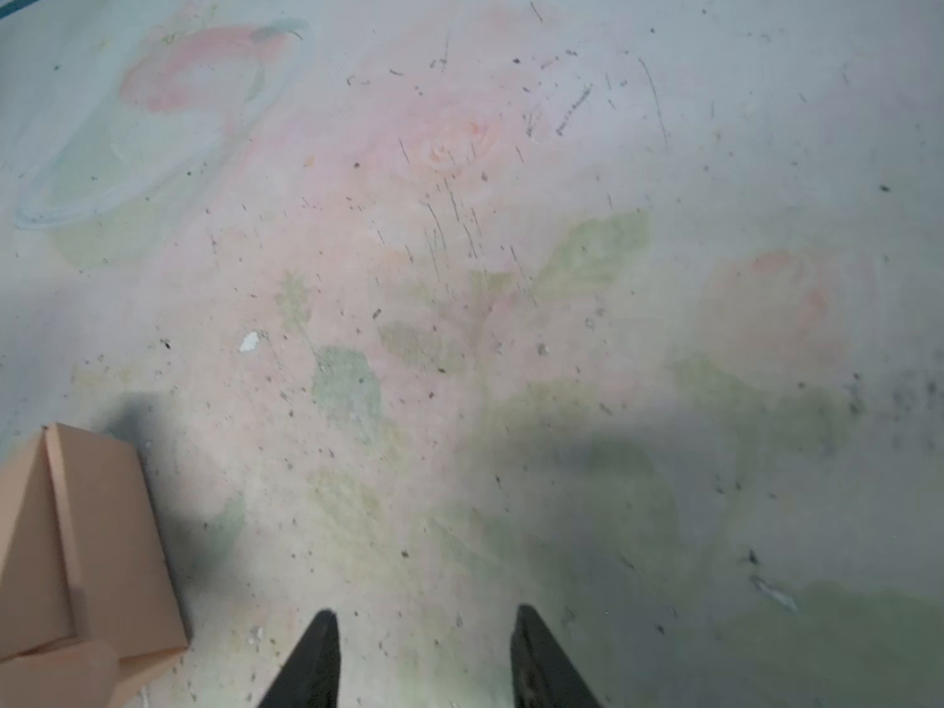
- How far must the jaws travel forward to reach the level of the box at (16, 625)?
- About 2.6 centimetres
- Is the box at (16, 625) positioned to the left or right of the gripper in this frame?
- Left
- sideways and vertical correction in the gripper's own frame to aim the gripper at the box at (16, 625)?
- Left 12.6 centimetres / down 3.7 centimetres
